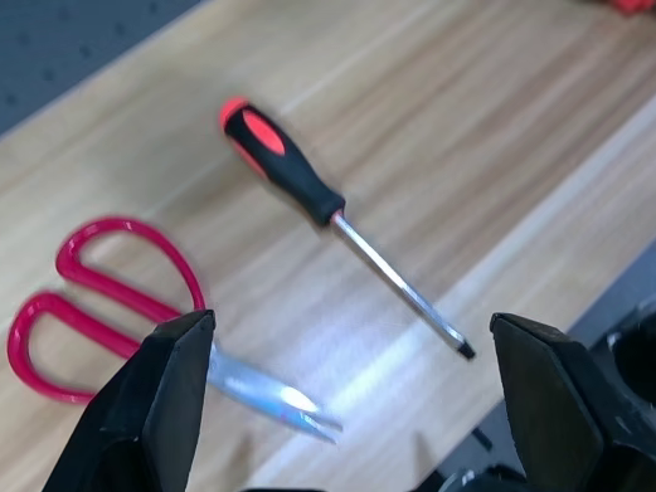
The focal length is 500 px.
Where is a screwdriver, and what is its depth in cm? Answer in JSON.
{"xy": [254, 135], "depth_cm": 25.3}
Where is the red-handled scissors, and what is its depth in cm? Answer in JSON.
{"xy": [243, 383], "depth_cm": 23.1}
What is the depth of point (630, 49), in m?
0.29
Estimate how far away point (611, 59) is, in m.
0.29
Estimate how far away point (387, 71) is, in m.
0.29
